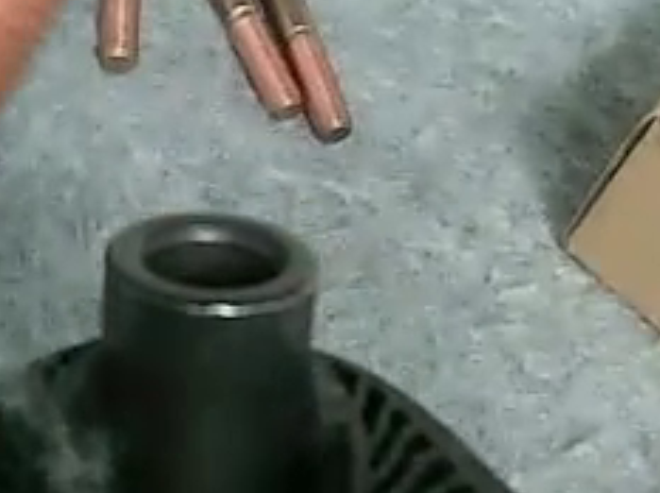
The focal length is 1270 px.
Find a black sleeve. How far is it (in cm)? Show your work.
Pixel: (211, 406)
Edges: (106, 430), (318, 430)
Size in pixels = 318 - 106 = 212 px
Physical size ~ 1.9 cm
Depth = focal length * physical size / size in pixels = 1270 * 1.9 / 212 = 11.4 cm
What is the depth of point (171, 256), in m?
0.115
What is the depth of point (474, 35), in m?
0.345
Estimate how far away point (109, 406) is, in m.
0.109
